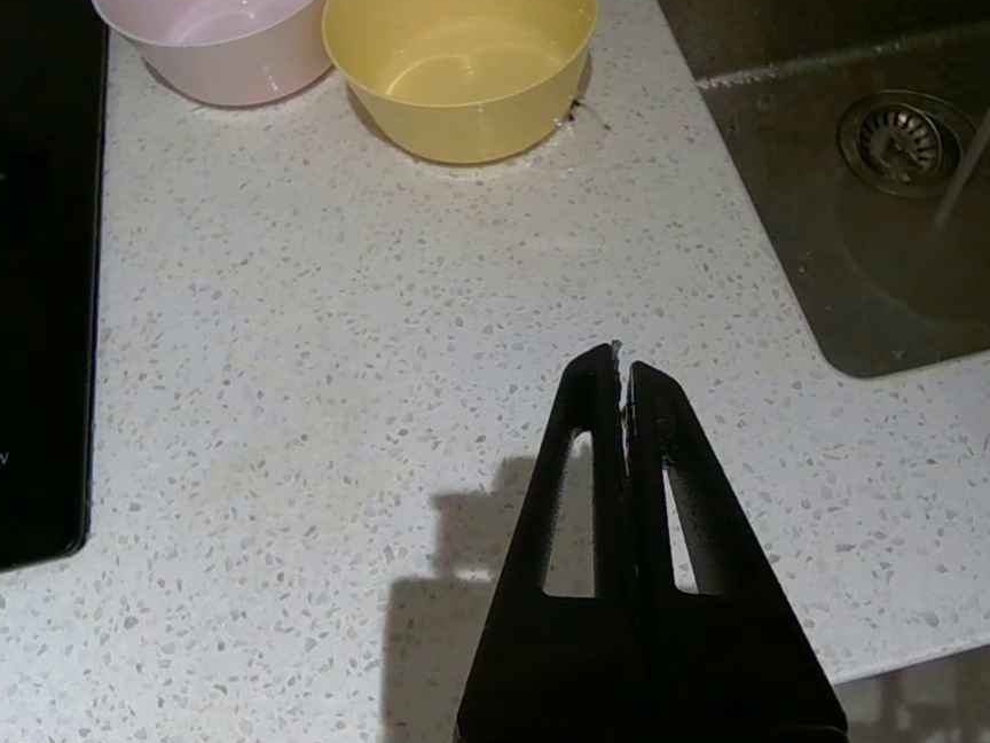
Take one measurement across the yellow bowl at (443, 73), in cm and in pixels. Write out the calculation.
Physical span ≈ 10.8 cm
Opposite edges: (344, 73), (581, 73)
Apparent span = 581 - 344 = 237 px
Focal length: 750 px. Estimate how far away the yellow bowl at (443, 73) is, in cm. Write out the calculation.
Depth = focal length * physical span / apparent span = 750 * 10.8 / 237 = 34.2 cm
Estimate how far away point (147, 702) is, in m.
0.258
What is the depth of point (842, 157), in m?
0.648
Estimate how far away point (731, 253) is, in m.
0.325
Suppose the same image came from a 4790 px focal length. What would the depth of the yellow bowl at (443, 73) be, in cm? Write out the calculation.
Depth = focal length * physical span / apparent span = 4790 * 10.8 / 237 = 218.3 cm
